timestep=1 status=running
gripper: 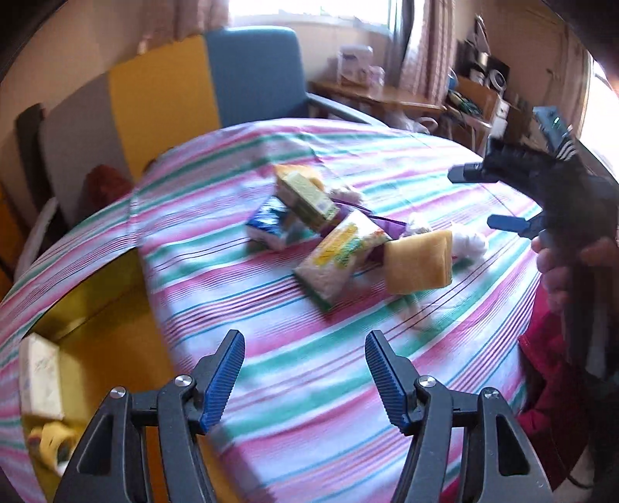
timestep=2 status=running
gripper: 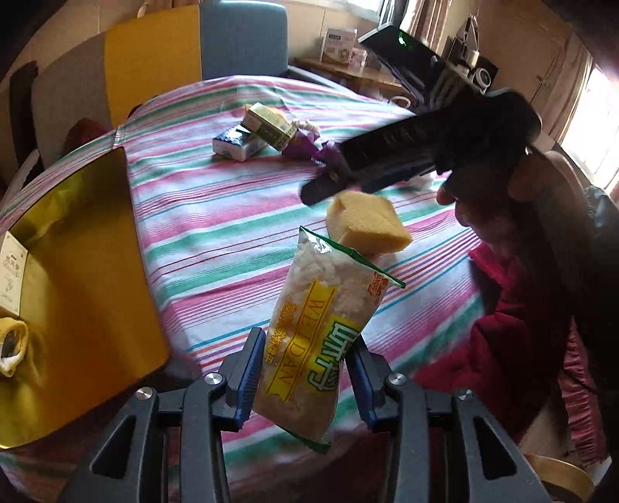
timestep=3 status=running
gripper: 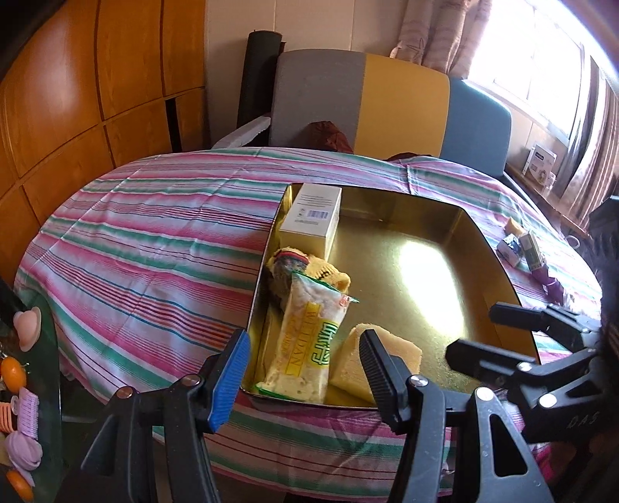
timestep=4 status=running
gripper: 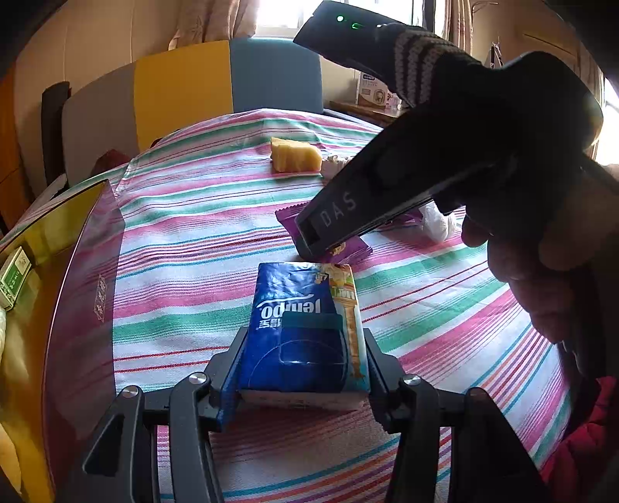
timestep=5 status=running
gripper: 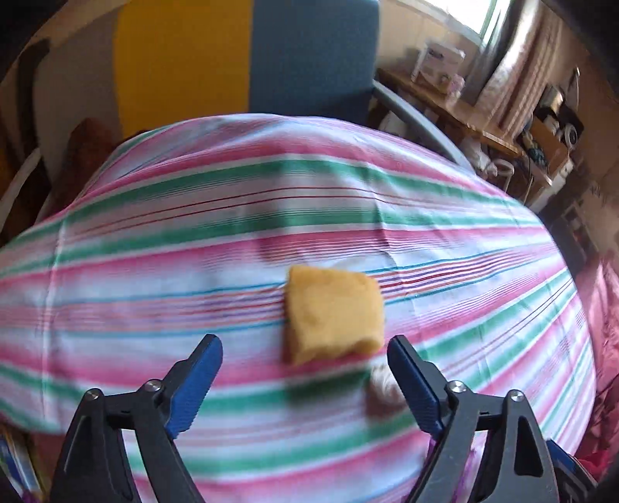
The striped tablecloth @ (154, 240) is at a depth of 18 cm.
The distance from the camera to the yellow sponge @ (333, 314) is 14 cm.
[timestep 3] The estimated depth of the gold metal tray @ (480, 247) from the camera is 26 cm.
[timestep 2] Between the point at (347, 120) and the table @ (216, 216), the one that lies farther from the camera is the point at (347, 120).
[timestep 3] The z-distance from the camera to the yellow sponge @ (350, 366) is 16 cm.
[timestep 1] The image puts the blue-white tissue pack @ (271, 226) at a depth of 26 cm.
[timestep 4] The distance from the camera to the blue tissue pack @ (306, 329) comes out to 10 cm.
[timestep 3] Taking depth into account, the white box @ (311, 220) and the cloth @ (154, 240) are 24 cm apart.
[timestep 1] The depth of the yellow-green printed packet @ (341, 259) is 22 cm.
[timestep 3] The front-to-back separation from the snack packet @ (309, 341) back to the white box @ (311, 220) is 8 cm.
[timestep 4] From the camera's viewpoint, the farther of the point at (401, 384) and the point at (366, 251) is the point at (366, 251).
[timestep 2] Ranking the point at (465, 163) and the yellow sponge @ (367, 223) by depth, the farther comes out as the yellow sponge @ (367, 223).
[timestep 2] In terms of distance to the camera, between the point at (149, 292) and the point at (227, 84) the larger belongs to the point at (227, 84).
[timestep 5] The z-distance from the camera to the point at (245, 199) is 19 cm.
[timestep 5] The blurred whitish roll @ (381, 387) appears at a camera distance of 14 cm.
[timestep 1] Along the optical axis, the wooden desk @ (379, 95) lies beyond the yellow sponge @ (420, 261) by 59 cm.
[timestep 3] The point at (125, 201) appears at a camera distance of 38 cm.
